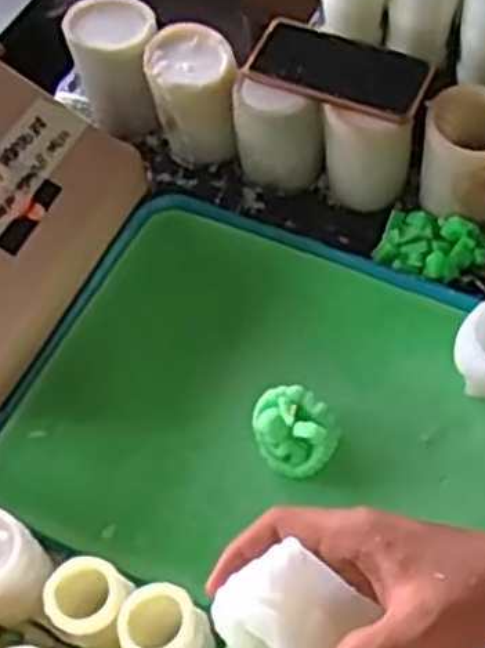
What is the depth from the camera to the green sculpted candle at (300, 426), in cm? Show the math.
Opposite edges: (295, 384), (295, 480)
Actual size parallel to the image plane ≈ 7.7 cm
Size in the image = 480 - 384 = 96 px
Focal length ≈ 930 px
Depth = focal length * actual size / size in the image = 930 * 7.7 / 96 = 74.6 cm
